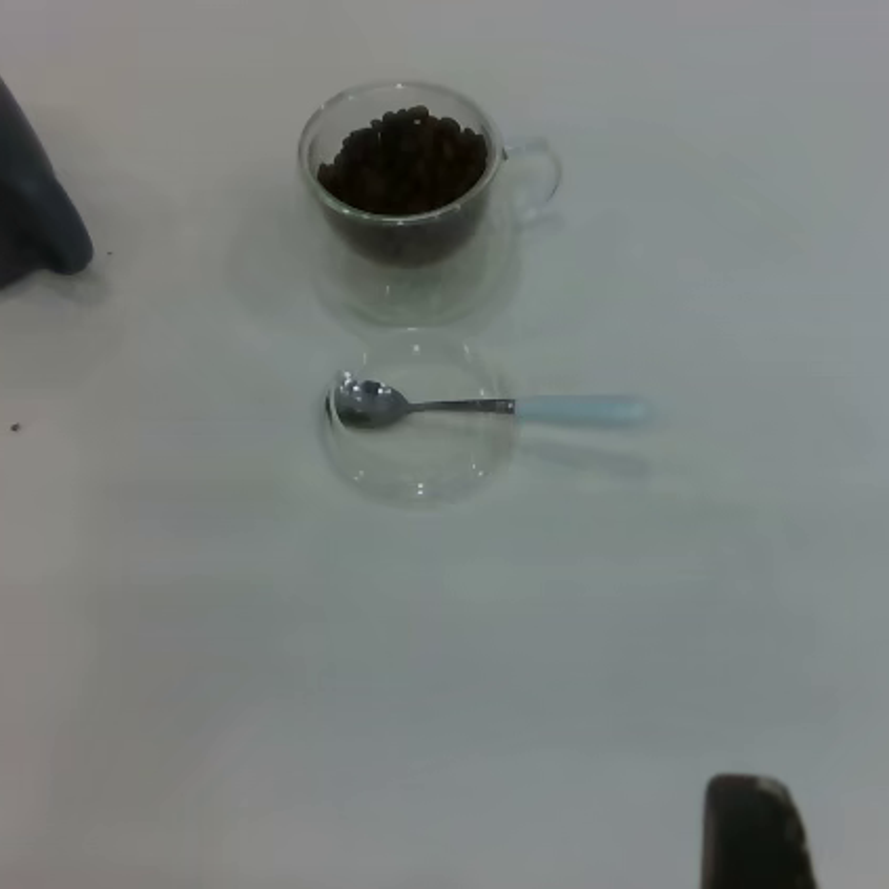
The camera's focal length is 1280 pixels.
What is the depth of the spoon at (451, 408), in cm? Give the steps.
True span ≈ 13.8 cm
Edge pixels: (330, 398), (638, 424)
Span in the image = √((638 − 330)² + (424 − 398)²) = 309 px
Depth = focal length × true span ÷ span in the image = 1280 × 13.8 ÷ 309 = 57.2 cm
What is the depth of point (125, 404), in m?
0.58
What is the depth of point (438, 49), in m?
0.71
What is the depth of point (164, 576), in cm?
53.1
